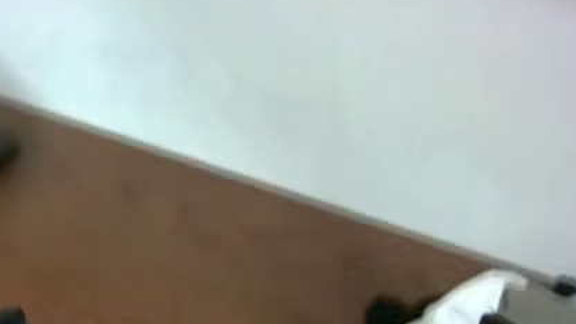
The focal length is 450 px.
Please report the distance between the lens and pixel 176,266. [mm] Pixel 176,266 sits about 550 mm away.
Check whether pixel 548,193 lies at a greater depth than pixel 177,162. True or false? false
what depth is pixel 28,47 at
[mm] 679 mm from the camera.
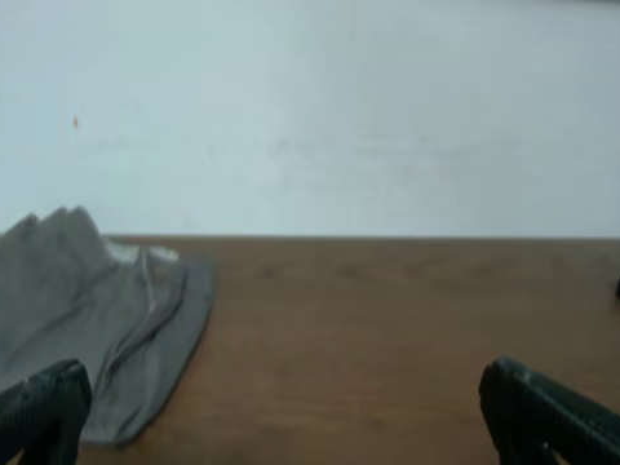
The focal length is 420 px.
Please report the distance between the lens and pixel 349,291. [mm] Pixel 349,291 sits about 544 mm away.
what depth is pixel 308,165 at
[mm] 619 mm from the camera.
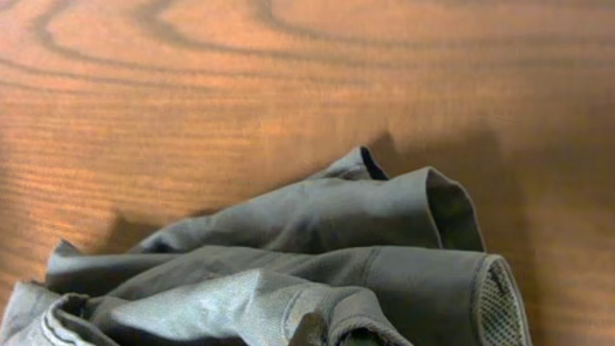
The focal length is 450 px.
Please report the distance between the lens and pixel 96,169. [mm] Pixel 96,169 sits about 301 mm away.
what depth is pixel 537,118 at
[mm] 198 mm from the camera.
